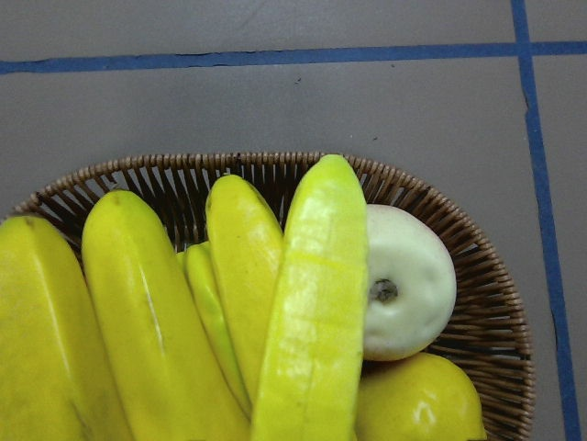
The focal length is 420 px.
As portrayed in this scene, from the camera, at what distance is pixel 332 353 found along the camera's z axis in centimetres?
14.1

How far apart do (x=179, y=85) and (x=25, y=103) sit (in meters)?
0.101

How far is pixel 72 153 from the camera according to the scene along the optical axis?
0.901 feet

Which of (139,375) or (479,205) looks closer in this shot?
(139,375)

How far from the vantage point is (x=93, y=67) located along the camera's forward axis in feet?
0.926

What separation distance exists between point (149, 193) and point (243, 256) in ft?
0.294

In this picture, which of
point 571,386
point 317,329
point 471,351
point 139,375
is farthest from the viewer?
point 571,386

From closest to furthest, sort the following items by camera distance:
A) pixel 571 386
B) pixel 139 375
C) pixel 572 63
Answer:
pixel 139 375 < pixel 571 386 < pixel 572 63

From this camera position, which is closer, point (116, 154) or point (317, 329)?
point (317, 329)

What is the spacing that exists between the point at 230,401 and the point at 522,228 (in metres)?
0.217

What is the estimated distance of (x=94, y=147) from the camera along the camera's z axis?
0.905ft

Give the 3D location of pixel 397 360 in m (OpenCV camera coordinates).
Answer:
(0.050, 0.069, 0.206)

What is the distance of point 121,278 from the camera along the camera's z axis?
0.176 metres

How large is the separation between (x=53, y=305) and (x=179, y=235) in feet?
0.338

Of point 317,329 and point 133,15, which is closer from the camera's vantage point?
point 317,329

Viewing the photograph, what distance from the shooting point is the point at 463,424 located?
0.619 feet

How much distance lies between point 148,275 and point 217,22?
194 millimetres

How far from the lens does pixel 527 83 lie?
11.51 inches

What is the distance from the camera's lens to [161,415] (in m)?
0.161

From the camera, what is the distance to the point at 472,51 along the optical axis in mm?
294

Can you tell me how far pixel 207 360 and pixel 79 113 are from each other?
195 millimetres

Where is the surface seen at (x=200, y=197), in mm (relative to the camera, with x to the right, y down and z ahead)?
(-55, -12, 246)

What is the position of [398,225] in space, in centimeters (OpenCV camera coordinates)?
(4.8, 0.3, 19.8)
